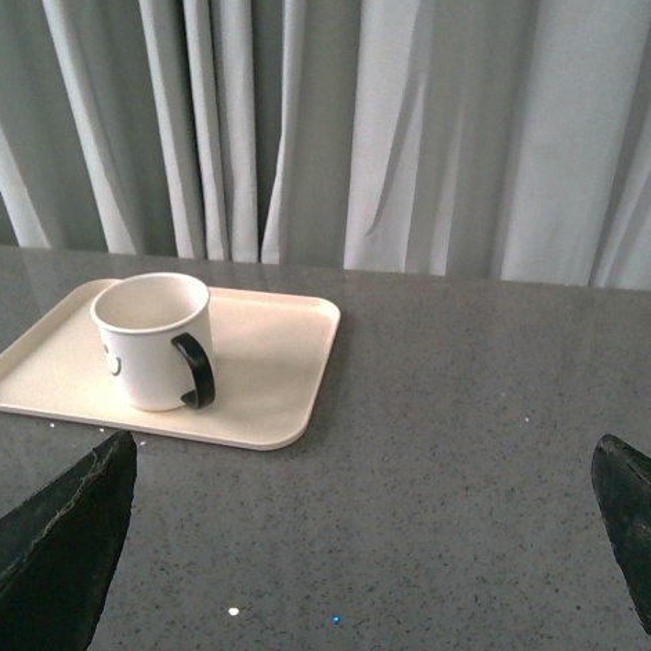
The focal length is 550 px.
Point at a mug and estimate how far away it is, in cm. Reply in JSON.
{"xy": [149, 337], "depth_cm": 41.8}
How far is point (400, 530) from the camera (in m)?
0.365
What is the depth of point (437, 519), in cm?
37.2
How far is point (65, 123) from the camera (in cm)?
67.8
